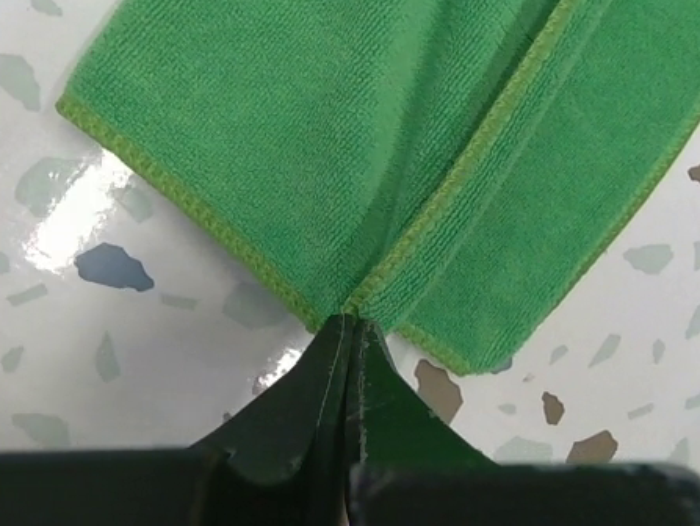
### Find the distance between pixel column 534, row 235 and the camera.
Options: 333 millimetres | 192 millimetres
192 millimetres

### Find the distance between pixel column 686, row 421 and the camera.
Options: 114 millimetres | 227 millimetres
227 millimetres

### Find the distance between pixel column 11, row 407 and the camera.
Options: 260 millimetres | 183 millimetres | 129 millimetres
183 millimetres

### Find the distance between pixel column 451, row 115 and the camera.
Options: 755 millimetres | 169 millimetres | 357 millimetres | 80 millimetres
169 millimetres

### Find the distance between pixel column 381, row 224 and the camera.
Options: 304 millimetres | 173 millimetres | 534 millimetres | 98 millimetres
173 millimetres

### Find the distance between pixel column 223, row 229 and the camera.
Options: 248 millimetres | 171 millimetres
171 millimetres

